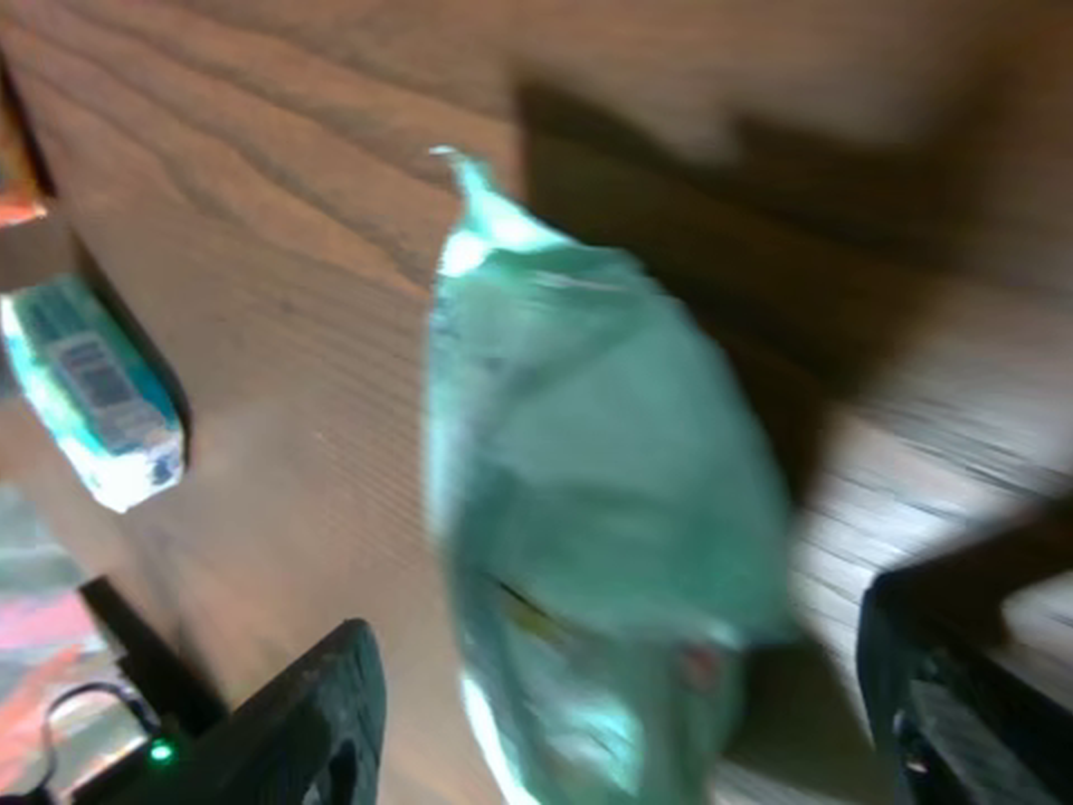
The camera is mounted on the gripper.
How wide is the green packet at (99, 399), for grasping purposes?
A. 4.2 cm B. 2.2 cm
A
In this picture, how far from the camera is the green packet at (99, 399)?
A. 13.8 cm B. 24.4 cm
B
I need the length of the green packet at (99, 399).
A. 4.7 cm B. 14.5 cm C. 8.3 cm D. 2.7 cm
C
